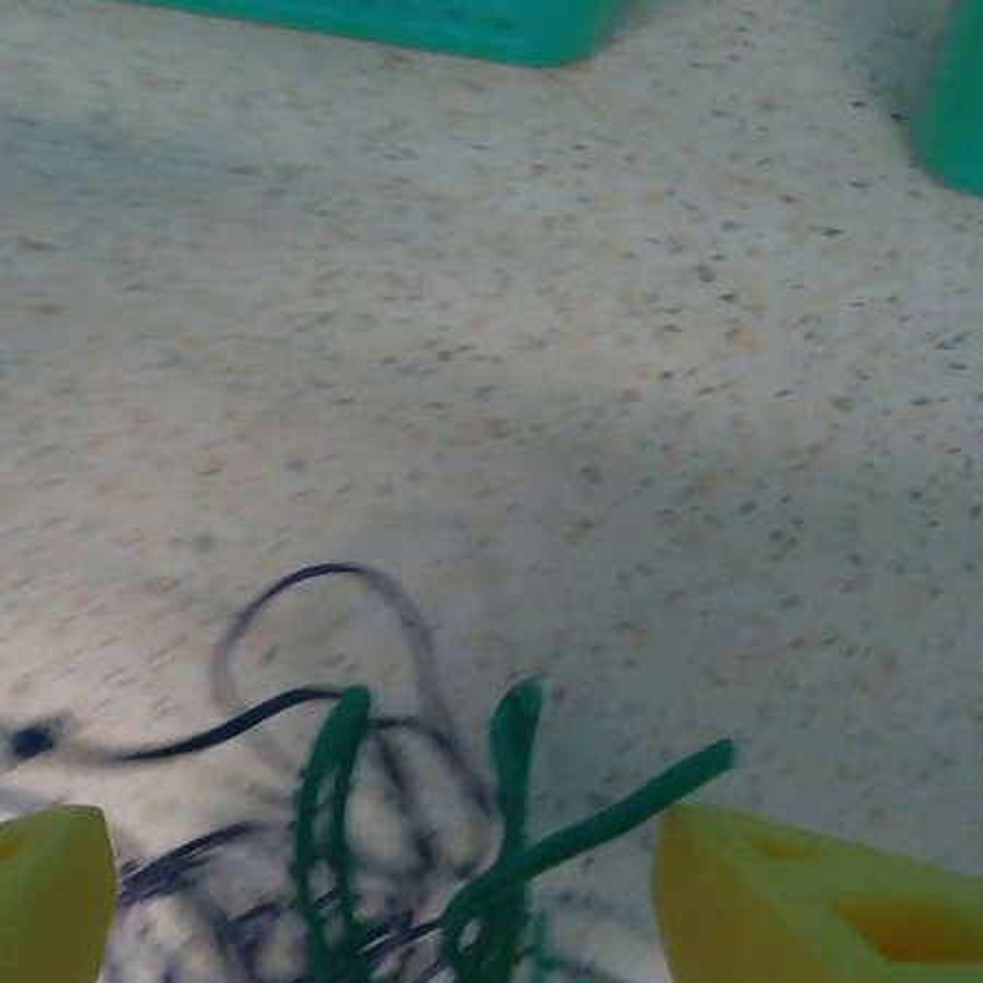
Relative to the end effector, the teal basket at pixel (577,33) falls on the right.
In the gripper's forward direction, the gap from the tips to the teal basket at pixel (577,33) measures 14.6 cm.
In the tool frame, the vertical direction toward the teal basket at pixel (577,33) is up.
